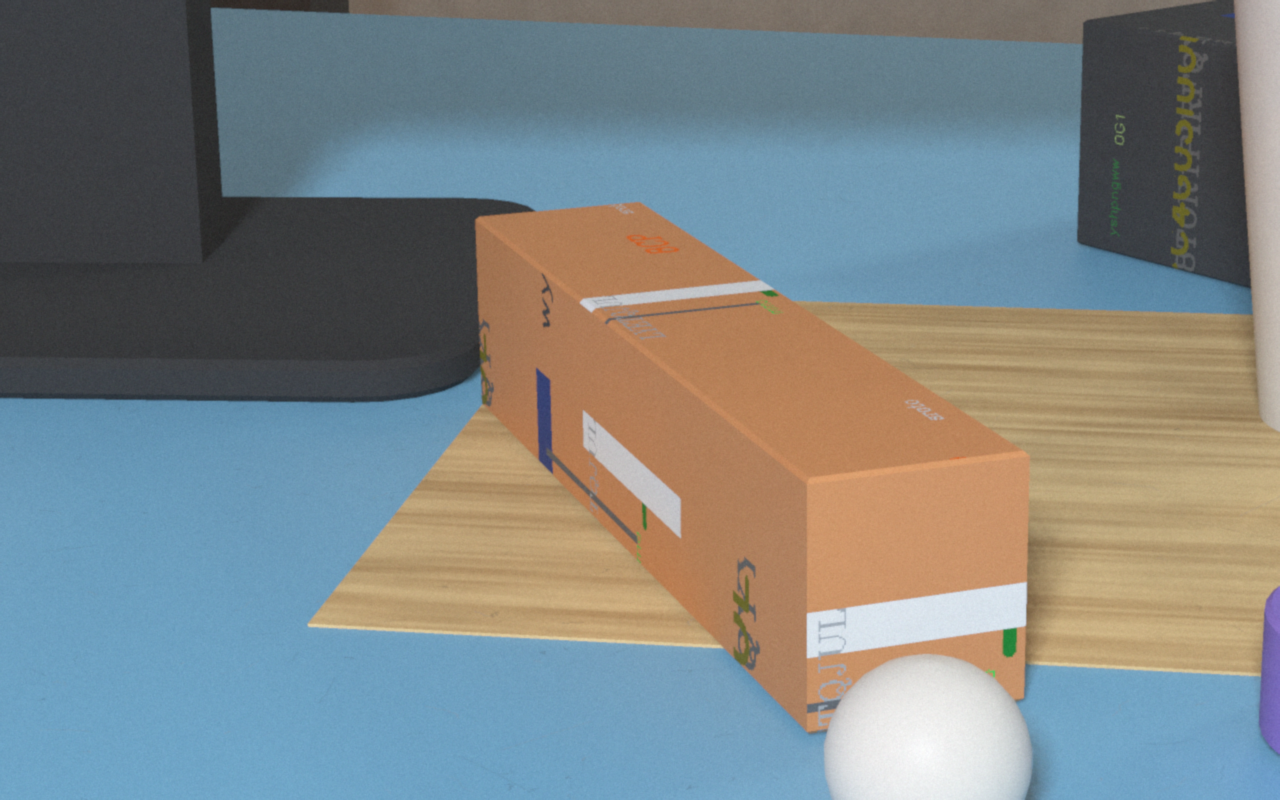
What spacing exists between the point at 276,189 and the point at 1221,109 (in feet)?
0.968

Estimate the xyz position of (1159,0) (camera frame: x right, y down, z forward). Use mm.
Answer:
(736, -566, 3992)

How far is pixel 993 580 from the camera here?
46.3cm

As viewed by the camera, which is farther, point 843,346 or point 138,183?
point 138,183

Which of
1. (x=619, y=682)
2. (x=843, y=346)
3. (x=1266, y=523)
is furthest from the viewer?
(x=1266, y=523)

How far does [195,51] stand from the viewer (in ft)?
2.369

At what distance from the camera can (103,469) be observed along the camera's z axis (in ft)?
1.972

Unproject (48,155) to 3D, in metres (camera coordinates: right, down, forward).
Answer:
(-0.153, -0.063, 0.727)

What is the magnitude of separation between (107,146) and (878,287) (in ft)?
0.665

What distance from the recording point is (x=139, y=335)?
666 mm

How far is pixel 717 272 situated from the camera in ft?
1.881

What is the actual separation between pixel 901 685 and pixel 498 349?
230 mm

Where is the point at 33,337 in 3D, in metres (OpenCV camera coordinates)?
(-0.143, -0.015, 0.665)

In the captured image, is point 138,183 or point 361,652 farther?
point 138,183

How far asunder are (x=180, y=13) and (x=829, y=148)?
26.1 cm

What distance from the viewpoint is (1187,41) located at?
2.383 feet

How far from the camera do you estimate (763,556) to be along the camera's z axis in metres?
0.470

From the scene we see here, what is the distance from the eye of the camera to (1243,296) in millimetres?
720

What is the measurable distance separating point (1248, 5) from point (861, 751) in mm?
243

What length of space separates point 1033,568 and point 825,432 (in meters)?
0.080

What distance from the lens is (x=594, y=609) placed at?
51.6 cm

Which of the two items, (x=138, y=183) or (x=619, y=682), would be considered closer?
(x=619, y=682)

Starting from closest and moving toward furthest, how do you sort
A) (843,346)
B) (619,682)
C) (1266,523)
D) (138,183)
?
(619,682), (843,346), (1266,523), (138,183)
